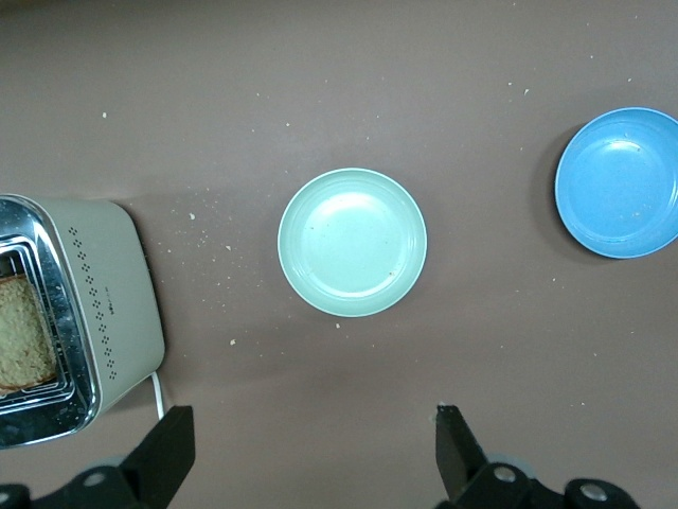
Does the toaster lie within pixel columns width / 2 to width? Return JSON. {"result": "no"}
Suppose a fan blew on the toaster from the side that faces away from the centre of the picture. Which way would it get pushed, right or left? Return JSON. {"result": "right"}
